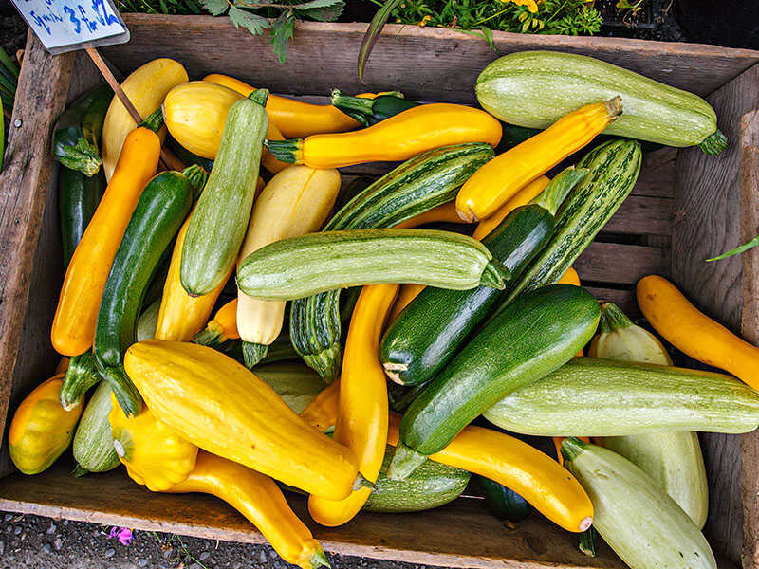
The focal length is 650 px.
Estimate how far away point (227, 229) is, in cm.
50.3
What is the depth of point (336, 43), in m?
0.590
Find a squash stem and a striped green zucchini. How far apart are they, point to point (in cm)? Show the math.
Squash stem: pixel (560, 189), depth ~ 50.7 cm
Striped green zucchini: pixel (368, 262), depth ~ 46.4 cm
Gap across the image ~ 16.0 cm
Depth gap = 50.7 - 46.4 = 4.3 cm
Total distance = sqrt(gap across the image**2 + depth gap**2) = sqrt(16.0**2 + 4.3**2) = 16.6 cm
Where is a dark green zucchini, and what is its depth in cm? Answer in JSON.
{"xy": [137, 276], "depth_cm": 51.8}
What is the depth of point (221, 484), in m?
0.514
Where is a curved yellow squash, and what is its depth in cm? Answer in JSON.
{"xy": [238, 415], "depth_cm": 44.5}
